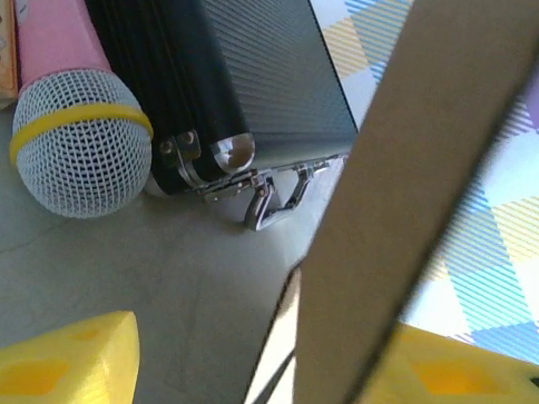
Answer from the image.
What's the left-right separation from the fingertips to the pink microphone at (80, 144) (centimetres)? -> 5.2 centimetres to the left
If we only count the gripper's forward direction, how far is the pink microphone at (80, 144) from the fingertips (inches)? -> 2.7 inches
